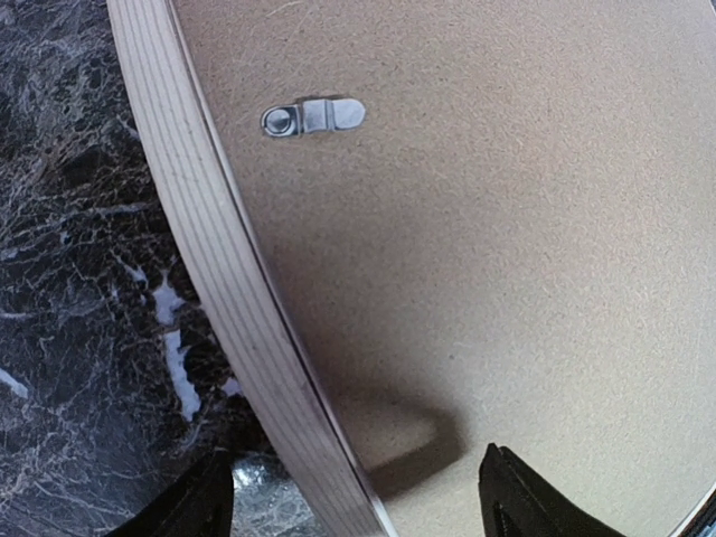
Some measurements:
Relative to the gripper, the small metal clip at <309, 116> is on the left.
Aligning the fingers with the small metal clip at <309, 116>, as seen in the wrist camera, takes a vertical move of 0.085 m up.
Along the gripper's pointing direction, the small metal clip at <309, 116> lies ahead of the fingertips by 0.031 m.
